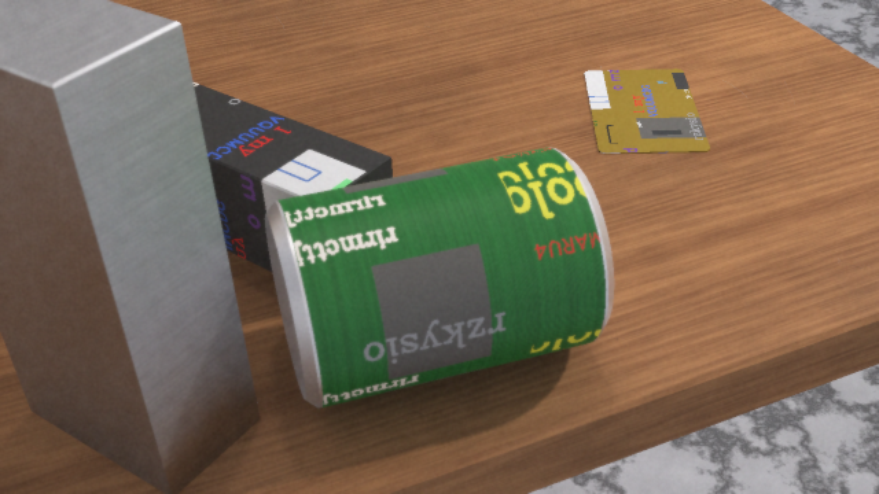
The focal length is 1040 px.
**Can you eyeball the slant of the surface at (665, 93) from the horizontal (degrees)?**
0

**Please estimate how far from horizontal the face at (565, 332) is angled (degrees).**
76

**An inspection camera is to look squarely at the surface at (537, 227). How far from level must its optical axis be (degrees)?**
52

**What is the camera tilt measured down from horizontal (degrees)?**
37

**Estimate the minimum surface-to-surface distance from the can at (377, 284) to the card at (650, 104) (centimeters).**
10

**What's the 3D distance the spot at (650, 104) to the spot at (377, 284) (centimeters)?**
26

